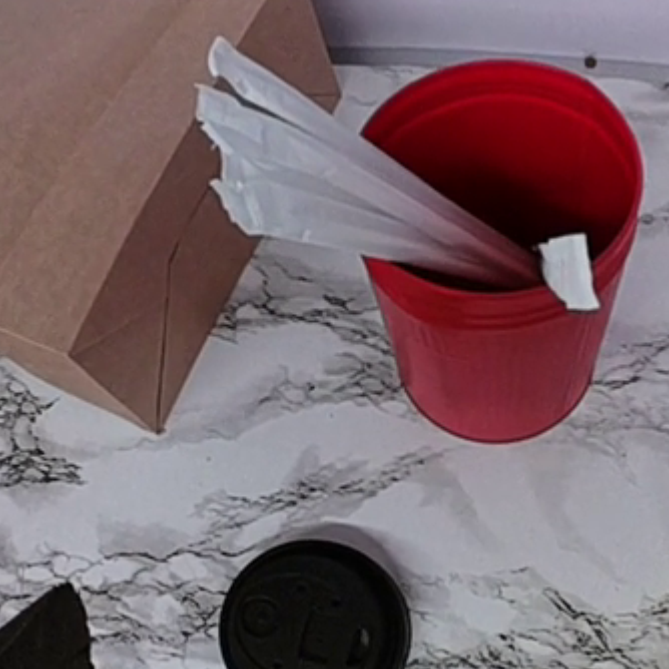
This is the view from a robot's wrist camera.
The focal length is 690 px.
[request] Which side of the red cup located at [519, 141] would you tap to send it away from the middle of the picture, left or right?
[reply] Left
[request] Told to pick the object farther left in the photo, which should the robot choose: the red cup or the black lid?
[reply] The black lid
